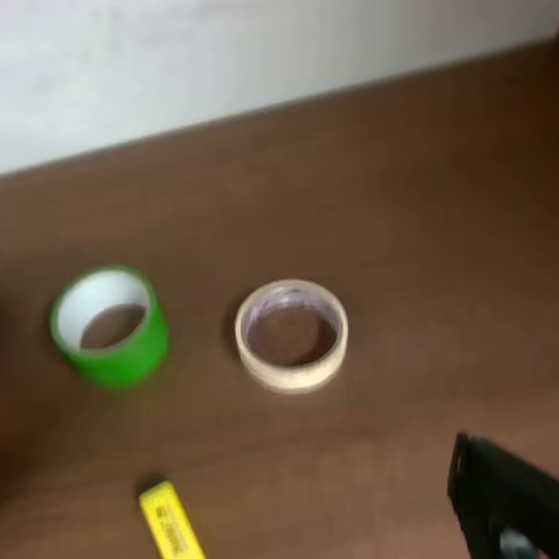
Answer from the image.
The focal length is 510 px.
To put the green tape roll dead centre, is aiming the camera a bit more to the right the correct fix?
no

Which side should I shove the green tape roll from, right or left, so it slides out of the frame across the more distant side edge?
left

